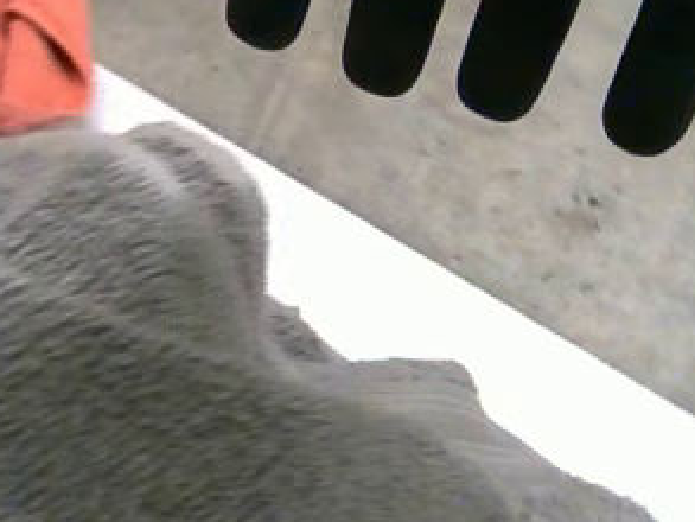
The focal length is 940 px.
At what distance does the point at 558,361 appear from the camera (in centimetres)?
51.5

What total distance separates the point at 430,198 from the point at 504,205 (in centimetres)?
4.6

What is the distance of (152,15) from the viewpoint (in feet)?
2.11

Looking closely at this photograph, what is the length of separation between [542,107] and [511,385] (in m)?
0.17

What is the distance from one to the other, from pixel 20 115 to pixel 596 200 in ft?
1.03

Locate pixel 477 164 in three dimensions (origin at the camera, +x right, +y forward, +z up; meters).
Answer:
(0.077, 0.564, 0.057)

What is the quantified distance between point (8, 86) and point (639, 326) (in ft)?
1.19

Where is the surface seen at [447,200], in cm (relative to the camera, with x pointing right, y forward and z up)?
(6.0, 57.5, 3.7)

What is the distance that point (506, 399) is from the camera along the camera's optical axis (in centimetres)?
44.4

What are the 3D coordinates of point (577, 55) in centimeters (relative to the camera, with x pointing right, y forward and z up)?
(12.8, 53.2, 11.5)

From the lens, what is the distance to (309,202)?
0.58 metres

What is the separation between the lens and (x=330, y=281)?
0.48 metres

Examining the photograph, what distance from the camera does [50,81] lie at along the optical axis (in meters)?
0.45

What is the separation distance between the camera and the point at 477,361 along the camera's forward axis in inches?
18.48

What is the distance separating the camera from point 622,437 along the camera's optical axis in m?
0.46

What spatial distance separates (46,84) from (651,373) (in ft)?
1.19

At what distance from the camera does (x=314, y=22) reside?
1.949 ft
